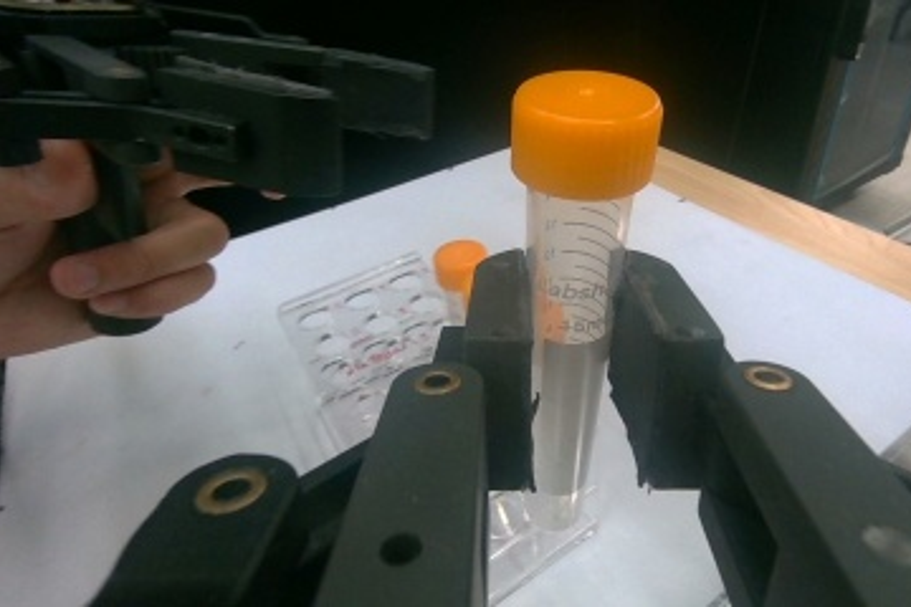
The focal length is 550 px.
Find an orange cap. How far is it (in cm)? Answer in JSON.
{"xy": [585, 112], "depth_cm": 6.6}
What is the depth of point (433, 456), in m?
0.06
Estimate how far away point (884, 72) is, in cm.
150.1
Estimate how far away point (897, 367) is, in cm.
31.1
